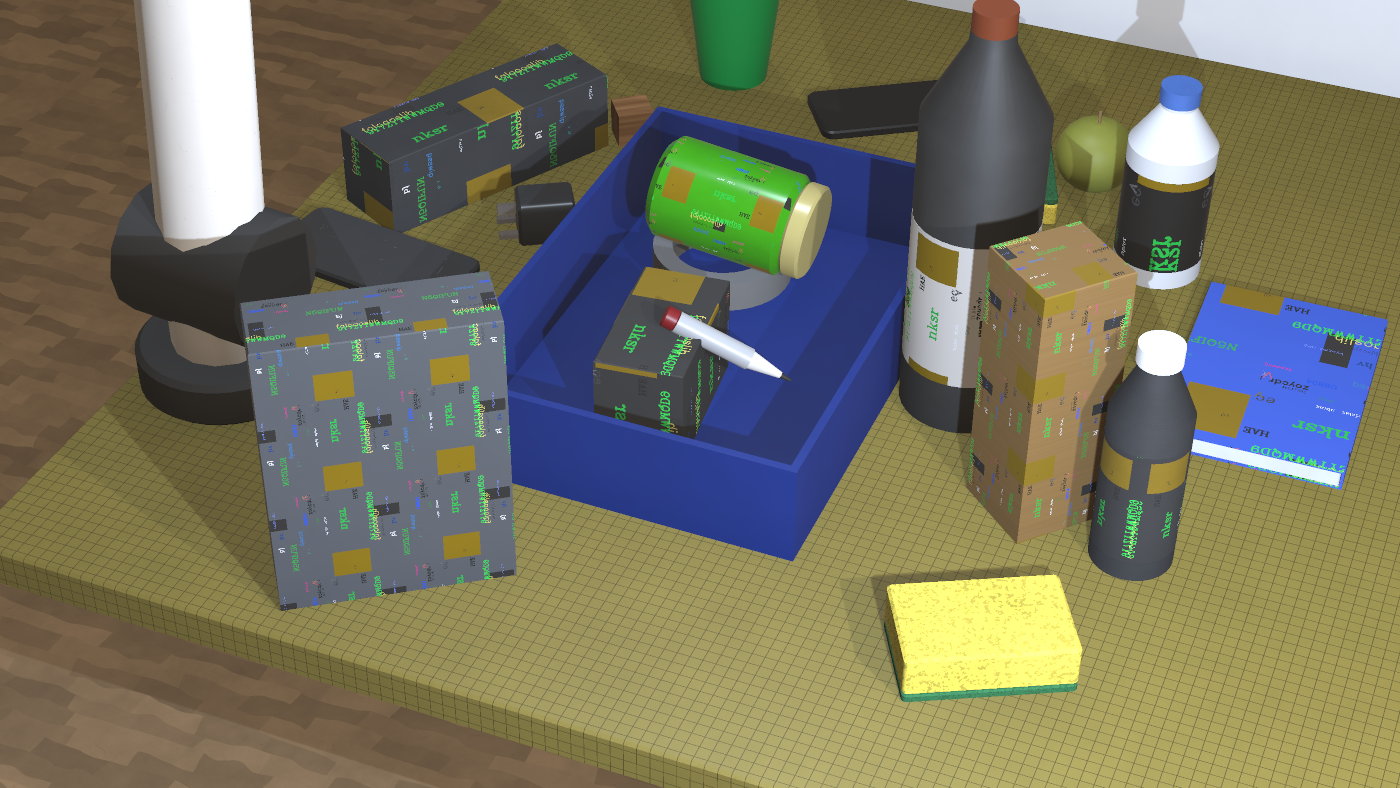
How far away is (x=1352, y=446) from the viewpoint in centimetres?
167.5

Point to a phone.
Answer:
(868, 109)

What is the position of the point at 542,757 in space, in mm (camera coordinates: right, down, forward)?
(-175, 404, 2713)

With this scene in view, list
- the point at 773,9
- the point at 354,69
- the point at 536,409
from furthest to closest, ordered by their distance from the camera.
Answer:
the point at 354,69 > the point at 773,9 > the point at 536,409

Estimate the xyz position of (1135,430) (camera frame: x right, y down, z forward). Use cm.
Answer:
(27.0, 2.3, 151.4)

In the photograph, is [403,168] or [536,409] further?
[403,168]

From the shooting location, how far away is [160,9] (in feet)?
5.08

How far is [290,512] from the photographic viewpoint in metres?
1.51

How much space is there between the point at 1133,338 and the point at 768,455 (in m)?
0.31

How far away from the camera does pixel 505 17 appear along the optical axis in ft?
7.12

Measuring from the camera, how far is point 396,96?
384.6 cm

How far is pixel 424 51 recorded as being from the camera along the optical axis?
395.9cm

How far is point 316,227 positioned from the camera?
1.89 m

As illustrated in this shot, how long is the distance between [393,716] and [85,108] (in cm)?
145.9

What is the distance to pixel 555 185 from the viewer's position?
74.18 inches

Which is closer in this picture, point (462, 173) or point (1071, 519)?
point (1071, 519)

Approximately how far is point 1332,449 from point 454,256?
2.177ft

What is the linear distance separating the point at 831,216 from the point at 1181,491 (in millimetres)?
446
